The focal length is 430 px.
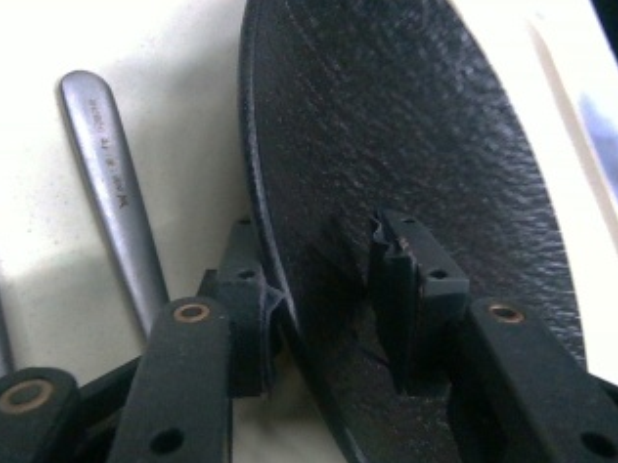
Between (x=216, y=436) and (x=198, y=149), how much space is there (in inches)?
3.68

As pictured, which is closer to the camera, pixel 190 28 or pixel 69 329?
pixel 69 329

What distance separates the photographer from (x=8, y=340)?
8.3cm

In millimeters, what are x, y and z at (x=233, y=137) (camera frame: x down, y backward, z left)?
(-30, -134, 24)

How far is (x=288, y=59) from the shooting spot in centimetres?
12.3

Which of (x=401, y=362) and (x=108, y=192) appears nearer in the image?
(x=401, y=362)

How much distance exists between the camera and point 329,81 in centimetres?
13.9

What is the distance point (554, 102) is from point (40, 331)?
13.29 inches

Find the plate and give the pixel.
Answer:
(415,145)

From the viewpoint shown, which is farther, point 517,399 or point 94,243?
point 94,243

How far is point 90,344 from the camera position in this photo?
0.310 feet

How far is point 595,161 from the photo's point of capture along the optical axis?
30.2cm

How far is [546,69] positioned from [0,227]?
34.0 cm

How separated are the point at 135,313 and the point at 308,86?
3.19 inches

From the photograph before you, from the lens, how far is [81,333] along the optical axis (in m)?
0.09

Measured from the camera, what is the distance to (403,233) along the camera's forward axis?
94mm

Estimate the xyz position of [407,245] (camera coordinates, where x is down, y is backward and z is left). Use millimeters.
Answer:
(3, -89, -20)

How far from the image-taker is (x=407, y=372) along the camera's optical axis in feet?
0.27
